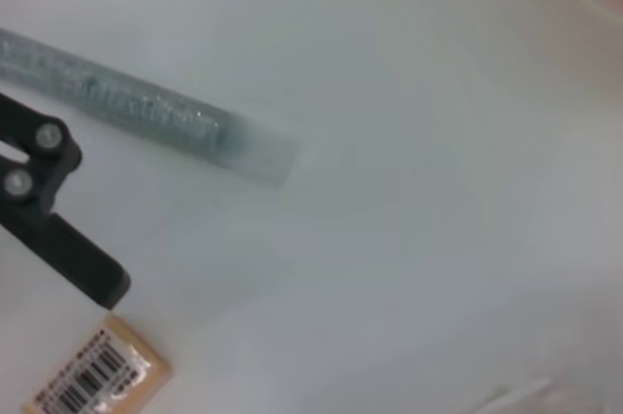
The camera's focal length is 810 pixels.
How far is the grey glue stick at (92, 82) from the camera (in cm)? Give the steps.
Physical size ~ 1.5 cm
Endpoints: (81, 111), (99, 65)
Size in pixels = sqrt((99 - 81)**2 + (111 - 65)**2) = 49 px
Depth = focal length * physical size / size in pixels = 810 * 1.5 / 49 = 24.8 cm
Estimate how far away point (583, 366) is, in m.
0.214
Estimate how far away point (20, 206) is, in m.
0.149
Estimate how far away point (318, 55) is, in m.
0.248
